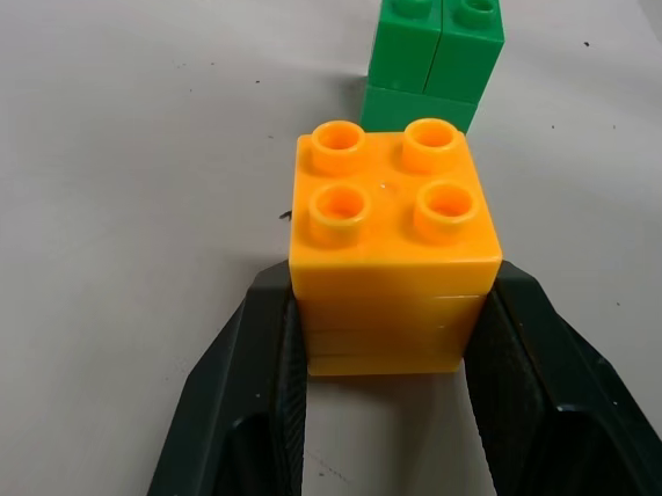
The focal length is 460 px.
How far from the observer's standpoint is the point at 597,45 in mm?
198

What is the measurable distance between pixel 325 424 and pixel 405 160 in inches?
2.05

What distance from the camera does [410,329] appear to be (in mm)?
82

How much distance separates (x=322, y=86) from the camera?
0.160 meters

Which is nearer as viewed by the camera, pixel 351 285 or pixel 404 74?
pixel 351 285

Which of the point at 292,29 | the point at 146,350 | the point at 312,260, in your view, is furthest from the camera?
the point at 292,29

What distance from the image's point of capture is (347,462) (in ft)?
0.277

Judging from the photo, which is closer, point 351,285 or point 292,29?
point 351,285

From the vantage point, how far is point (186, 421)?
6.1cm

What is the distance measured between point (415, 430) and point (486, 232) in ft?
0.135

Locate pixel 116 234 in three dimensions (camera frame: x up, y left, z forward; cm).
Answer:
(0.3, 5.4, 11.6)

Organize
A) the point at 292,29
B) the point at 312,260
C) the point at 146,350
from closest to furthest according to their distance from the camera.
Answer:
1. the point at 312,260
2. the point at 146,350
3. the point at 292,29

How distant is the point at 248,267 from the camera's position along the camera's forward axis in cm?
11.0

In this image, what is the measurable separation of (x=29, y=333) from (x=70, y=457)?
1.14 inches

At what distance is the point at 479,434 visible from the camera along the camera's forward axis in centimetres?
8.6

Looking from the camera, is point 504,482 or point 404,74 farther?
point 404,74

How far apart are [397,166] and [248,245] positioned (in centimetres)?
4.7

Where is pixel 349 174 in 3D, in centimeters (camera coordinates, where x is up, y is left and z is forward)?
(1.3, -0.3, 8.3)

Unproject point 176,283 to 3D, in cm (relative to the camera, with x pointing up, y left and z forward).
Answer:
(-0.8, 3.6, 10.8)

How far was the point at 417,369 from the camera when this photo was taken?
0.089 meters

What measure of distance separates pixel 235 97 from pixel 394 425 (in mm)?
116

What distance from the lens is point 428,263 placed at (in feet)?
0.227

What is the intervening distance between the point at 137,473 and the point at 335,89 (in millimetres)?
128
